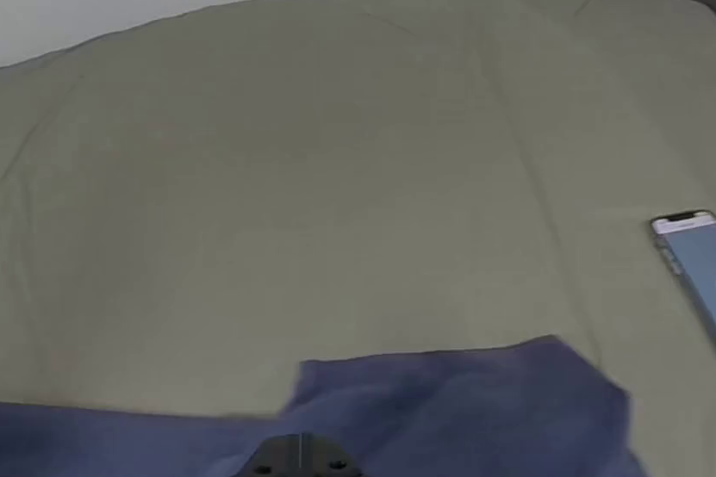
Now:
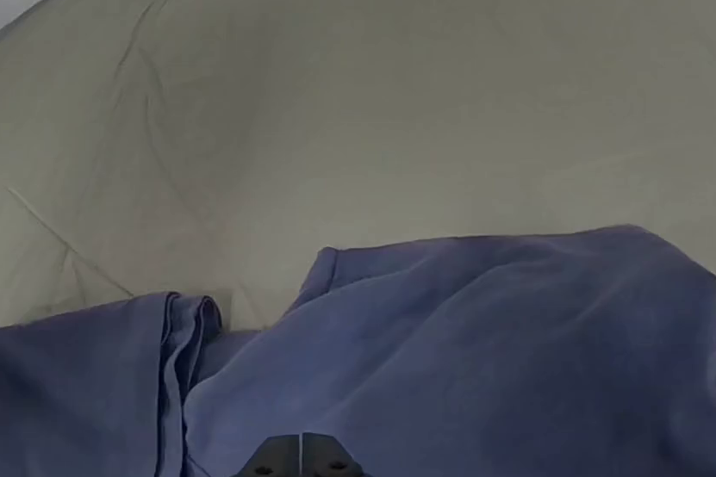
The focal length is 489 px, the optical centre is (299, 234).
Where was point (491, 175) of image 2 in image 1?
[252, 330]
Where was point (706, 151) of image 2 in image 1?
[438, 318]
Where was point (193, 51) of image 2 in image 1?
[62, 179]
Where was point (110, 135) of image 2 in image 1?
out of view
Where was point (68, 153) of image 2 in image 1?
out of view
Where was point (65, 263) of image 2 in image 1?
out of view
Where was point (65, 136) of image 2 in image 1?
out of view
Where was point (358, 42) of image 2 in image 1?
[186, 197]
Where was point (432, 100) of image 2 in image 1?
[226, 260]
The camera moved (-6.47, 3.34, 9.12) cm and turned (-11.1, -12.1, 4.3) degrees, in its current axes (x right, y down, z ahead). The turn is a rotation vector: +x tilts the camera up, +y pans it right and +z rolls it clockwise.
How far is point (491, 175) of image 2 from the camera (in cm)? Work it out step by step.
Same point in image 1: (252, 330)
Lens distortion: too large to triangulate
Depth ~ 26.0 cm
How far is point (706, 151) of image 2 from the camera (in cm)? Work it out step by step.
Same point in image 1: (438, 318)
Lens distortion: too large to triangulate
Depth ~ 21.0 cm
